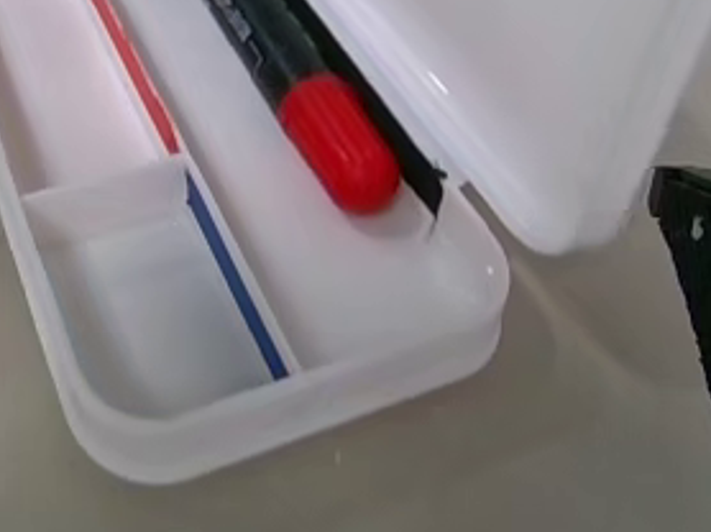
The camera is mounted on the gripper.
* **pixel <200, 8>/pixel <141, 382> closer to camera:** pixel <141, 382>
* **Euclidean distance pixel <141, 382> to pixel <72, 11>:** 123 mm
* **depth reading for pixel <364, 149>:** 226 mm
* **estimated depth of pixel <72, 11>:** 272 mm
